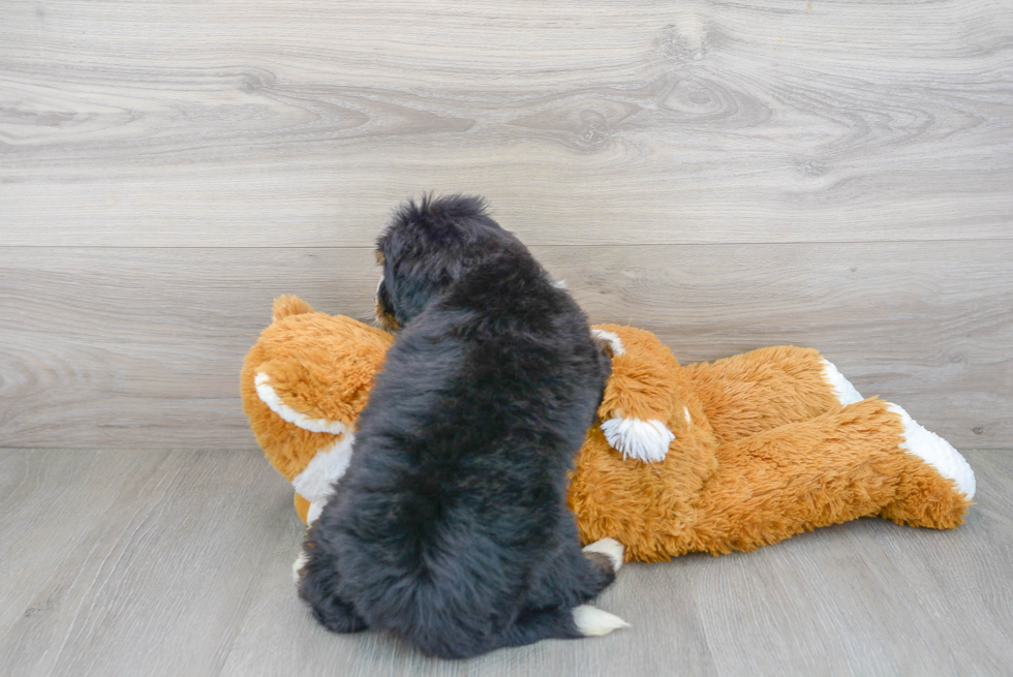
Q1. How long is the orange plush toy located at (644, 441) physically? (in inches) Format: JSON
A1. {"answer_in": 20.9}

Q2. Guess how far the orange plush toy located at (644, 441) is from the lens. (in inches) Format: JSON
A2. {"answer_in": 24.9}

